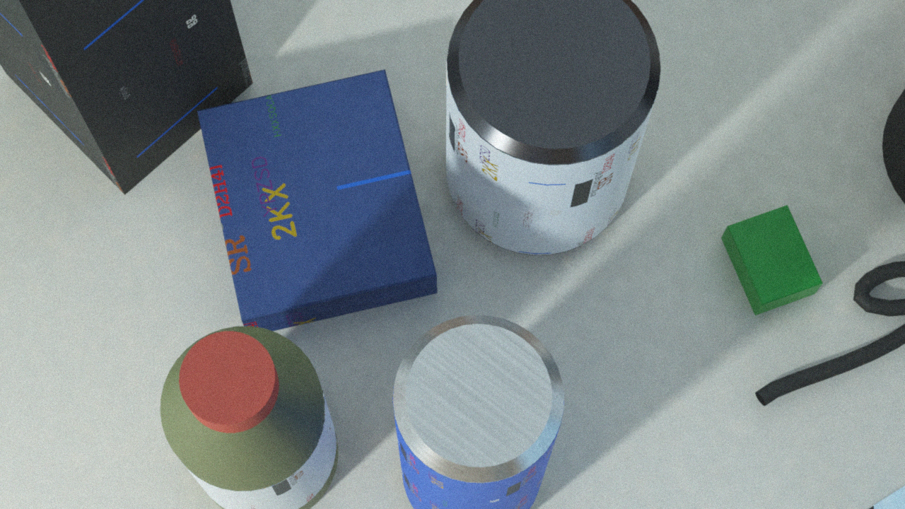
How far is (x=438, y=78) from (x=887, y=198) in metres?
0.189

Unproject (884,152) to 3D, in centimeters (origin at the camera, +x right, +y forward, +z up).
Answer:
(17.6, 67.1, 4.2)

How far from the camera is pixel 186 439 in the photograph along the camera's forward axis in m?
0.538

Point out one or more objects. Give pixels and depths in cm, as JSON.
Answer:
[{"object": "can", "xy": [476, 415], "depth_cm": 50.4}]

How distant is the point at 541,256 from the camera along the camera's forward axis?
660mm

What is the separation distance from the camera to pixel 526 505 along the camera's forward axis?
0.595 metres

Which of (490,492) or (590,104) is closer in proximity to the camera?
(490,492)

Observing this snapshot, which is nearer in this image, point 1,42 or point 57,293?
point 1,42

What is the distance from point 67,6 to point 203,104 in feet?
0.454

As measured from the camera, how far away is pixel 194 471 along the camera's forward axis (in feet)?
1.786

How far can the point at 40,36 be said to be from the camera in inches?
20.66

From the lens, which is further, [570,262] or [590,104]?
[570,262]

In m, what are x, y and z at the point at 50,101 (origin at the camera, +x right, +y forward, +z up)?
(-0.153, 0.629, 0.058)

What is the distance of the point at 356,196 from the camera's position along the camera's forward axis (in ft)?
2.101

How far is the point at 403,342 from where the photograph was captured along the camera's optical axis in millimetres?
649

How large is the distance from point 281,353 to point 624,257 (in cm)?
17.3

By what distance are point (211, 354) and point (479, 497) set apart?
0.096m

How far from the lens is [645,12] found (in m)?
0.693
